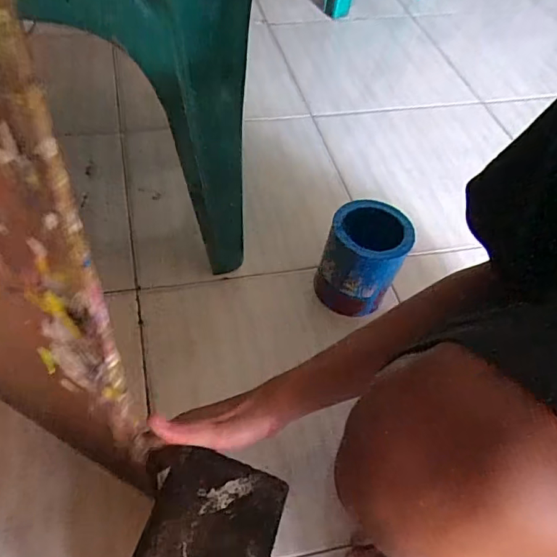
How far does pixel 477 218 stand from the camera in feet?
1.467

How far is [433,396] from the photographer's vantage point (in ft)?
0.687

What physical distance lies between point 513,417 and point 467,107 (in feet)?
3.354

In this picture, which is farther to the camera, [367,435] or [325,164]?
[325,164]

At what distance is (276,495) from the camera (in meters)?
0.402

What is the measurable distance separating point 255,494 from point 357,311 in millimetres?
378

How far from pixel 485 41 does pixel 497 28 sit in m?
0.051

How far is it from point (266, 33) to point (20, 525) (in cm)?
117.8

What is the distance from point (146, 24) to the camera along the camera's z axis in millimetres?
496

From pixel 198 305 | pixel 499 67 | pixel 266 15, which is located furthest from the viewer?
pixel 499 67

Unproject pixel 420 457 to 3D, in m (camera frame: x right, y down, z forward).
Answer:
(0.056, 0.071, 0.196)

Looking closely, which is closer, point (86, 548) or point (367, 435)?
point (367, 435)

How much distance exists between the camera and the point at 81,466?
0.545 m

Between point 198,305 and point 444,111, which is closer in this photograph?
point 198,305

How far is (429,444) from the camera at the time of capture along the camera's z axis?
19.7cm

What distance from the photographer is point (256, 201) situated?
879mm

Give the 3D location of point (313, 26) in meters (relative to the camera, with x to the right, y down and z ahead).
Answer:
(0.084, -0.654, 1.298)

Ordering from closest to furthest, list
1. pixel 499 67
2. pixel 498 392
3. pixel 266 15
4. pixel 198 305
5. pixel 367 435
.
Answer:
pixel 498 392
pixel 367 435
pixel 198 305
pixel 266 15
pixel 499 67

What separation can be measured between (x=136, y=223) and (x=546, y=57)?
171.6 centimetres

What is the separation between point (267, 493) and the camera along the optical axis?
1.316ft

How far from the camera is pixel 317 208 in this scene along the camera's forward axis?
2.944ft

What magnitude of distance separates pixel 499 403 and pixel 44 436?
1.788 ft

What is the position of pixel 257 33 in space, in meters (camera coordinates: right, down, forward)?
(-0.058, -0.607, 1.217)
